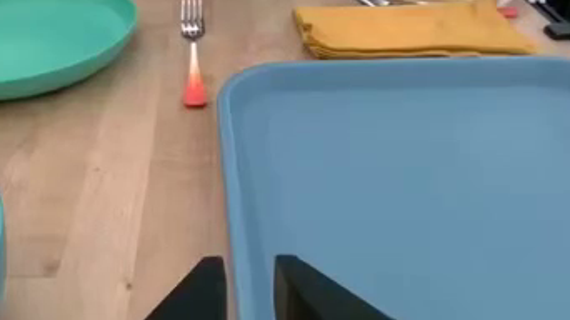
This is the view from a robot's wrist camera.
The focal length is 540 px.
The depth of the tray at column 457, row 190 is 16.3 in.
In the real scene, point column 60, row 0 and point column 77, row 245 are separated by 15.8 in, point to point.
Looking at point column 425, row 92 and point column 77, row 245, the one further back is point column 425, row 92.
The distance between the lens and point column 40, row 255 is 13.1 in.
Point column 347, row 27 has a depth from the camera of 23.1 in.
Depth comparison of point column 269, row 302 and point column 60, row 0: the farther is point column 60, row 0.
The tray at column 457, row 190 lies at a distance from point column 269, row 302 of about 6.8 in.
